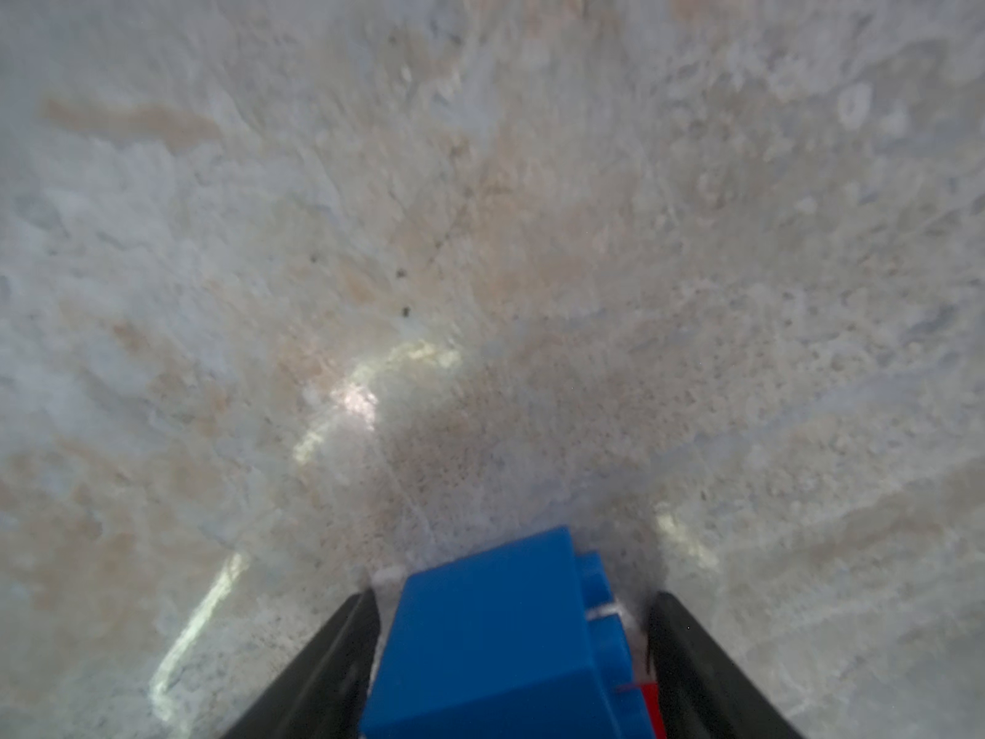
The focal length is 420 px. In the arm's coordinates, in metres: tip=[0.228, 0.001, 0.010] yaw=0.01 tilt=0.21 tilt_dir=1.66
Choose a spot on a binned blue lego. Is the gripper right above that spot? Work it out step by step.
Binned blue lego: pixel (499, 666)
Spot straight below the gripper: (510, 608)
Error right in the image: about -0.002 m
Error up in the image: about 0.016 m, after correcting for the viewing angle (in raw pixels, the point is below the landing spot)
Image right, in the arm's axes = (cos(yaw), sin(yaw)) = (cos(0.01), sin(0.01)) = (1.000, 0.010)
Image up, in the arm's axes = (-sin(yaw), cos(yaw)) = (-0.010, 1.000)
Move = error right * image right + error up * image up = -0.002 * (1.000, 0.010) + 0.016 * (-0.010, 1.000) = (-0.002, 0.016) m
Target = tip + move = (0.228, 0.001) + (-0.002, 0.016) = (0.226, 0.017) m
Length of the move = sqrt((-0.002)^2 + 0.016^2) = 0.016 m
Lined up (within 0.02 m)? 0.016 < 0.02, so yes
